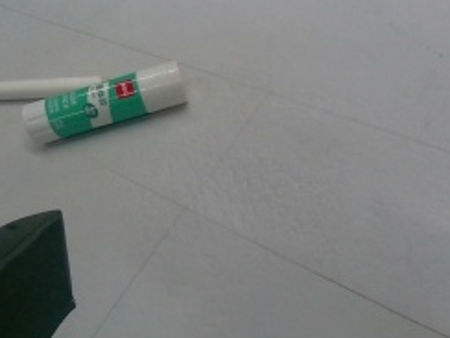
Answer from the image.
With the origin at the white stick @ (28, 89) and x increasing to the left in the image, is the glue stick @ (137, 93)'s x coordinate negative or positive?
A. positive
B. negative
B
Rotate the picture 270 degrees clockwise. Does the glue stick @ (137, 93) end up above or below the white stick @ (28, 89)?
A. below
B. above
B
